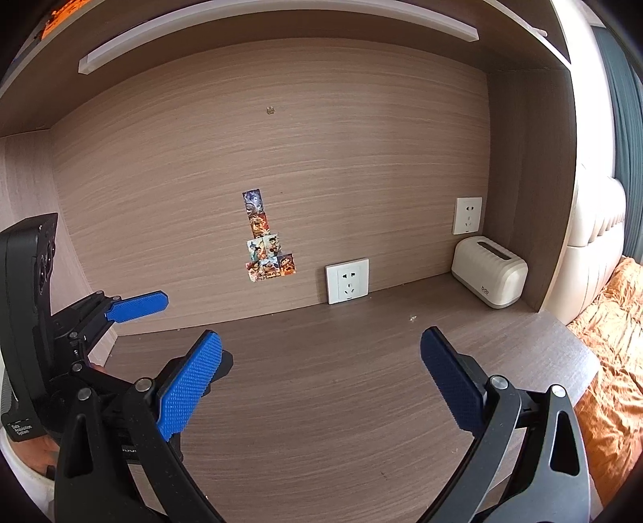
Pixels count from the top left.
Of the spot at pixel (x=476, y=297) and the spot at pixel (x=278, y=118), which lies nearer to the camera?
The spot at pixel (x=278, y=118).
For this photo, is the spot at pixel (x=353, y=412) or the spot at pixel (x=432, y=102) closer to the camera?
The spot at pixel (x=353, y=412).
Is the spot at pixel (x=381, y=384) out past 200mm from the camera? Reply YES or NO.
YES.
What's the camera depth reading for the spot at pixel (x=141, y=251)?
Around 362mm.
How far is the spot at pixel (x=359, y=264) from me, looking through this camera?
Around 467mm.
